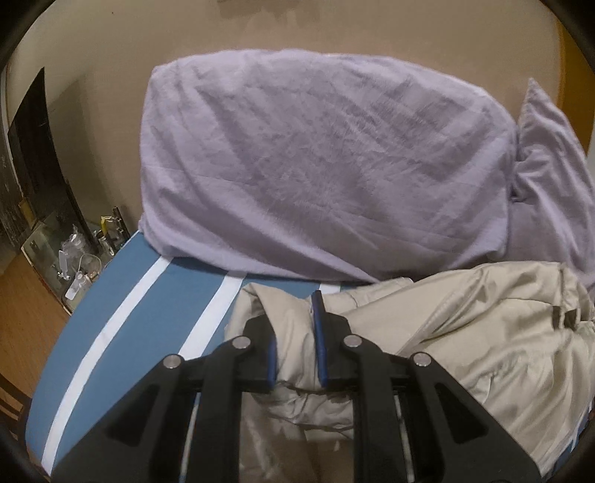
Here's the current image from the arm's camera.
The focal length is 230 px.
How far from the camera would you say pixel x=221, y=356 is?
Roughly 6.7 centimetres from the viewpoint.
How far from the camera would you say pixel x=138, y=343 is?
Roughly 22.2 centimetres from the viewpoint.
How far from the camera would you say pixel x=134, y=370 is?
Roughly 19.4 centimetres from the viewpoint.
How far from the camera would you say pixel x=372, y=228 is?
Roughly 25.7 centimetres from the viewpoint.
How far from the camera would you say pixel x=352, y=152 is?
Roughly 22.5 centimetres from the viewpoint.
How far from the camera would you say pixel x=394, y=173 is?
Roughly 22.8 centimetres from the viewpoint.
